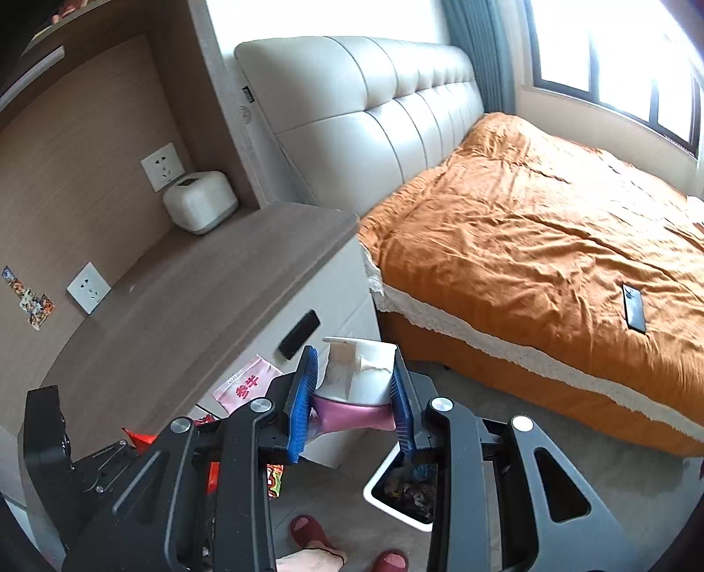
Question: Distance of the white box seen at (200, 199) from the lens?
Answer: I'd say 40.5 centimetres.

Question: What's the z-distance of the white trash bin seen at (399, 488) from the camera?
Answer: Looks like 66.6 centimetres.

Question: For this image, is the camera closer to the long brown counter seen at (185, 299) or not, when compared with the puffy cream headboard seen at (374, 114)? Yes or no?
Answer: yes

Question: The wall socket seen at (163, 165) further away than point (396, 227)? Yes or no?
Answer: no

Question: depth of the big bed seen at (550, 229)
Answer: 65.8 centimetres, roughly.

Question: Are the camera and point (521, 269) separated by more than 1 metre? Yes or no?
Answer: no

